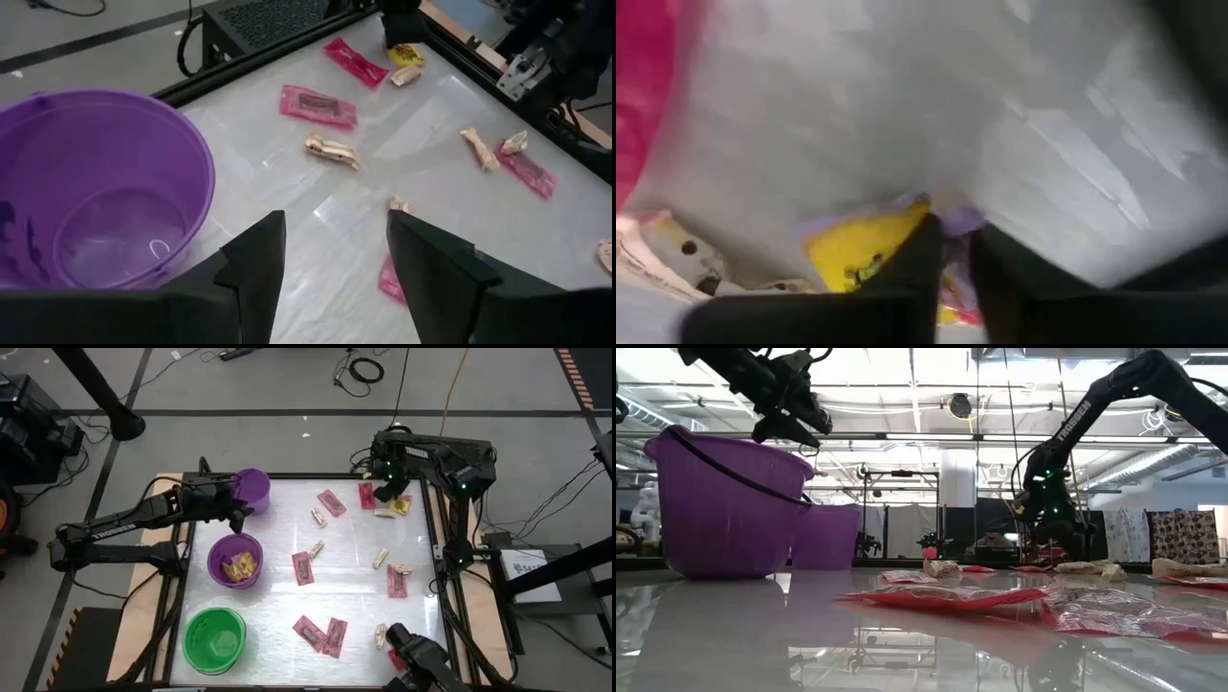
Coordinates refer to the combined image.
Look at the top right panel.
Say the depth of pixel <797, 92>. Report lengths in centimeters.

Around 8.3 cm.

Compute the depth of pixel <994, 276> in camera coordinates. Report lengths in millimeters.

Roughly 76 mm from the viewpoint.

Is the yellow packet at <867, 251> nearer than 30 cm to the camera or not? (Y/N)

Y

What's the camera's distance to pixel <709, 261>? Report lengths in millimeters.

Roughly 109 mm from the viewpoint.

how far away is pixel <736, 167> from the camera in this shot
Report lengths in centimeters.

It's 9.6 cm away.

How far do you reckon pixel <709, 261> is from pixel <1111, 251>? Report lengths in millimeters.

Just about 159 mm.

